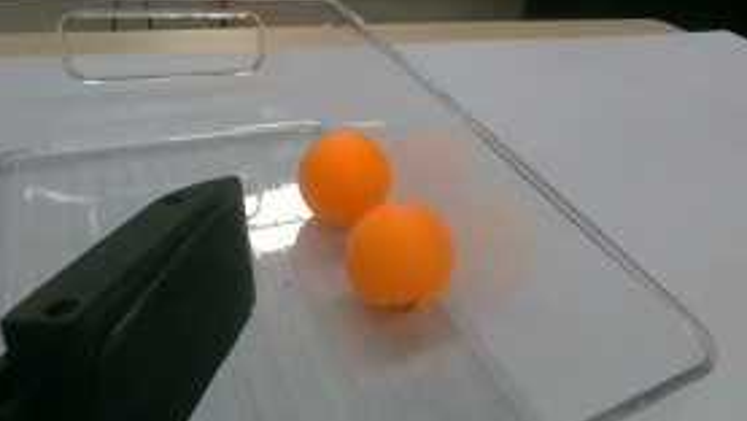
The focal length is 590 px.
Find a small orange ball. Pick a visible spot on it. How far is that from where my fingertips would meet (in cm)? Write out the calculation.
Where the fingertips would meet: at (511, 200), depth ≈ 11.4 cm
Small orange ball: at (400, 244), depth ≈ 20.7 cm
Forward = object depth - fingertip depth = 20.7 - 11.4 = 9.3 cm
Right of the fingertips ≈ -3.1 cm
Down from the fingertips ≈ 2.2 cm
Straight-line distance = √(forward² + right² + down²) = √(9.3² + (-3.1)² + 2.2²) = 10.0 cm
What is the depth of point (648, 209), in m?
0.333
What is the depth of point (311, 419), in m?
0.186
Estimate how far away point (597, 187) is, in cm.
34.3
